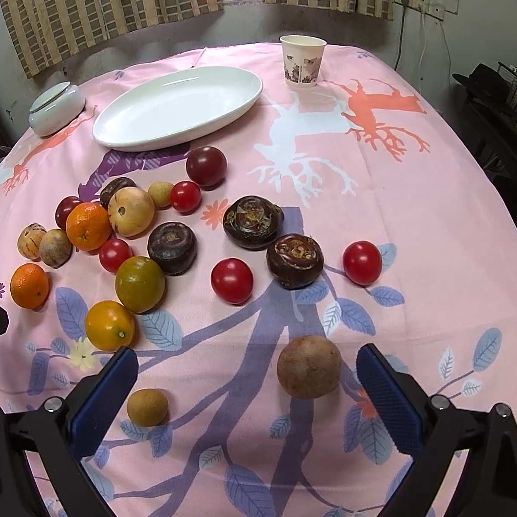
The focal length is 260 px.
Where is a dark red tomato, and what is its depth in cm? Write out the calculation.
Position in the image: (231, 275)
Opposite edges: (232, 258), (232, 303)
Apparent size = 303 - 258 = 45 px
Physical size: about 3.2 cm
Distance = focal length * physical size / apparent size = 260 * 3.2 / 45 = 18.5 cm
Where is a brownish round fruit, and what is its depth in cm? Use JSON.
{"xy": [309, 362], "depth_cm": 14.3}
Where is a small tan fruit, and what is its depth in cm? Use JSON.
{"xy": [31, 237], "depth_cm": 21.5}
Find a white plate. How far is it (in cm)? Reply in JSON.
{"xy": [181, 107], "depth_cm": 34.0}
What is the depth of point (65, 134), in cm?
36.8
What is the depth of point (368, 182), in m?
0.236
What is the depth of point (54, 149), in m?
0.350
